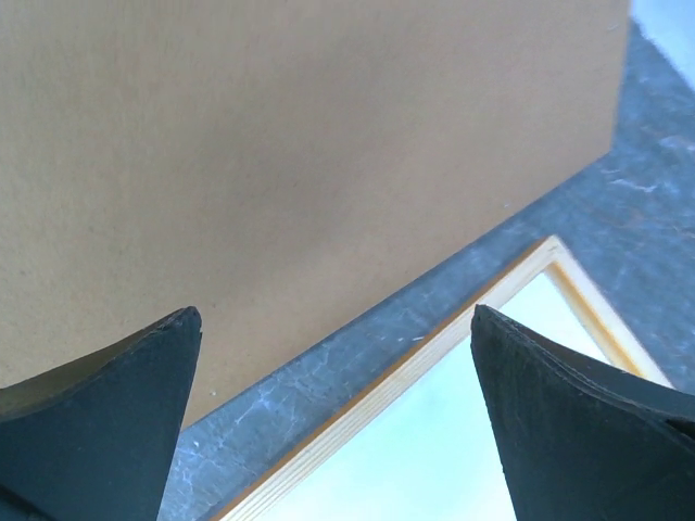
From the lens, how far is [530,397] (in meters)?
0.104

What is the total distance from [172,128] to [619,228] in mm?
351

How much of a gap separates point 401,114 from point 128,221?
0.144 metres

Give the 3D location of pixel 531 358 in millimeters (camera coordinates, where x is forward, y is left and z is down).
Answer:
(104, -41, 22)

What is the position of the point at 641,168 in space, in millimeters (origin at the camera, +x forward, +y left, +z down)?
(398, -247, -77)

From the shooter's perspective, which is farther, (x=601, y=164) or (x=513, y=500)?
(x=601, y=164)

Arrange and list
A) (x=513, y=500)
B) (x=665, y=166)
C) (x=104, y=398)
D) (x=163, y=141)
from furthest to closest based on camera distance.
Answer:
(x=665, y=166)
(x=163, y=141)
(x=513, y=500)
(x=104, y=398)

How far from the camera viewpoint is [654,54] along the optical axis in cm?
42.3

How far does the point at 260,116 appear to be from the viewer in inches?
8.16

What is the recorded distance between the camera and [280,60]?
0.197 m

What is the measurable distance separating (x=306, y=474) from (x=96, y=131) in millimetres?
221

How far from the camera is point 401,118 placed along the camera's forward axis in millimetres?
248

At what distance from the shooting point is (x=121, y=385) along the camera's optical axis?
9.6cm

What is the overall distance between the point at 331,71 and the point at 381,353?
0.190m

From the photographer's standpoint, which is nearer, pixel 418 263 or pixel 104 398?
pixel 104 398

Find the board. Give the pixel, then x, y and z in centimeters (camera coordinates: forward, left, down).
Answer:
(260,141), at (21.4, 4.0, -5.4)

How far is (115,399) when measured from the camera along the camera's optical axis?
93 millimetres

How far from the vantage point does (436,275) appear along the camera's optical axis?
0.343m
